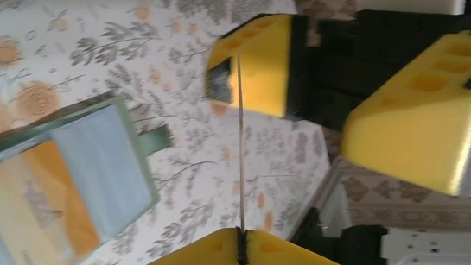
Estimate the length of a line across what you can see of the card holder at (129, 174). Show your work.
Physical size ≈ 9.2 cm
Edges: (3, 149), (88, 252)
Size in pixels = √((88 − 3)² + (252 − 149)²) = 134 px
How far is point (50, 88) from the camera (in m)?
0.245
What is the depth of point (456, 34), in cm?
12.0
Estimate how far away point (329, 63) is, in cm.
19.1
